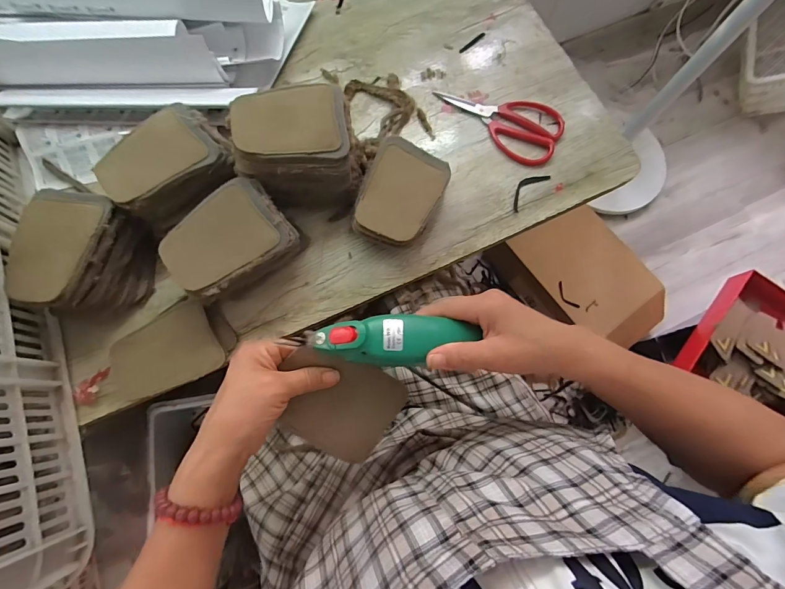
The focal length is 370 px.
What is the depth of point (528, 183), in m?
0.511
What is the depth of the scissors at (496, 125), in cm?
54.0
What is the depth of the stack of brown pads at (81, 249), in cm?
44.1
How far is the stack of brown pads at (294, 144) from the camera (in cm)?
45.8
